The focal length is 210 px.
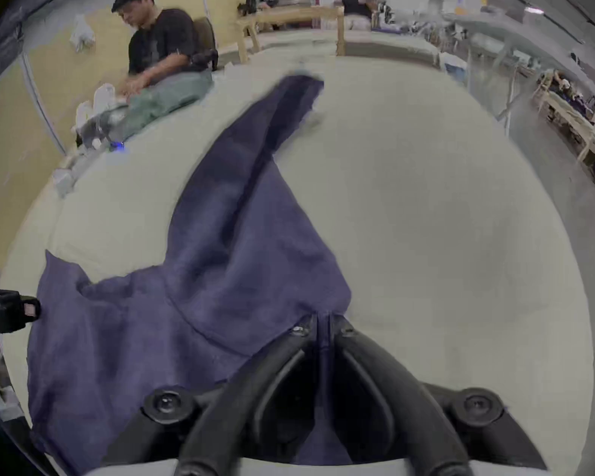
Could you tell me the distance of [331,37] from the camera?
1089mm

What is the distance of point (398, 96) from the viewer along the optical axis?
0.330 metres

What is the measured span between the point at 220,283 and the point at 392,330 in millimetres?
135

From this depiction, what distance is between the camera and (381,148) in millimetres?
241

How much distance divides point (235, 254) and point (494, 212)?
10.54 inches

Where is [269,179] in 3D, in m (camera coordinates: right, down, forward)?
(-0.031, -0.062, 0.222)

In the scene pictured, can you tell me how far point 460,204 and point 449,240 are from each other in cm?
5.3

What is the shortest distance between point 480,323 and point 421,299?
58mm

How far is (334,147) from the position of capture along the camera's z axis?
0.830 feet

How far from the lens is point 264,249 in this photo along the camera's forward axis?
0.174m

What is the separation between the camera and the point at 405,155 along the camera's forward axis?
0.228 metres

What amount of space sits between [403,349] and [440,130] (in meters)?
0.313

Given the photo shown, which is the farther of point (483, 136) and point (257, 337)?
point (483, 136)

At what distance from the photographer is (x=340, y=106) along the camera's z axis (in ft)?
1.043

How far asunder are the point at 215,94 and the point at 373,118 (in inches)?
17.72

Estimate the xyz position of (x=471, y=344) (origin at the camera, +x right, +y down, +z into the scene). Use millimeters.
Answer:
(127, 84, 112)

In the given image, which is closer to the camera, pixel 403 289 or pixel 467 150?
pixel 403 289

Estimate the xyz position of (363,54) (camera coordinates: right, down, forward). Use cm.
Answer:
(37.5, -113.6, 95.2)

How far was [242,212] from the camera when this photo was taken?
7.79 inches

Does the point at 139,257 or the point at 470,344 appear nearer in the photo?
the point at 470,344

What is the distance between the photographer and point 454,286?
0.455 feet

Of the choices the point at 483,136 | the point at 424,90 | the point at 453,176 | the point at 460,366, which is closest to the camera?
the point at 460,366

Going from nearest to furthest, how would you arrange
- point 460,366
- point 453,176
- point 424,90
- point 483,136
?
point 460,366 < point 453,176 < point 483,136 < point 424,90
